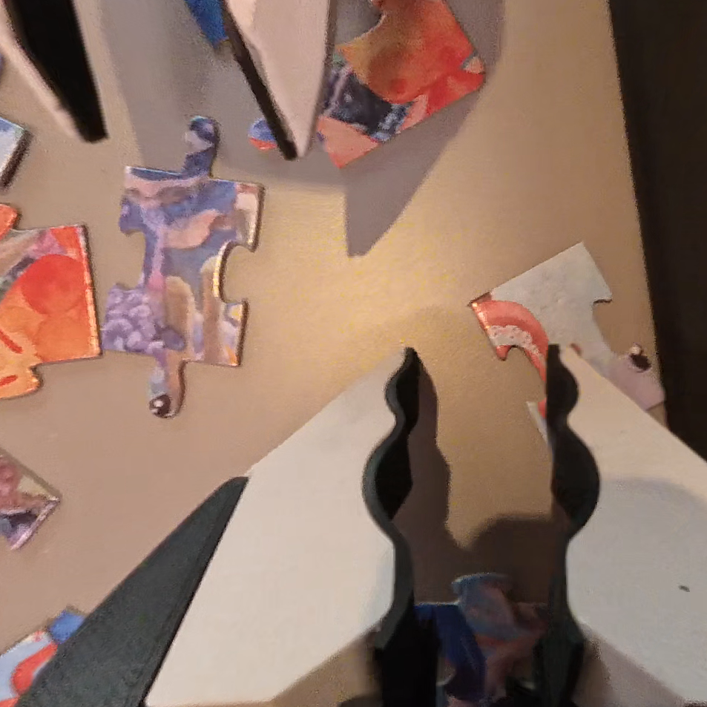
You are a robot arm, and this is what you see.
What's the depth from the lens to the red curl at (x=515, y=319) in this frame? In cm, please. 15 cm
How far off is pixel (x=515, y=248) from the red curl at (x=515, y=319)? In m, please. 0.02 m
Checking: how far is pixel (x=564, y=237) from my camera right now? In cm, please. 15 cm
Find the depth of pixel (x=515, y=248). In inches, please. 6 in
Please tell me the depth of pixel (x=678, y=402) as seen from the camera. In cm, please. 14 cm
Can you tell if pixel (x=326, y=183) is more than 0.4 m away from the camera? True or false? False
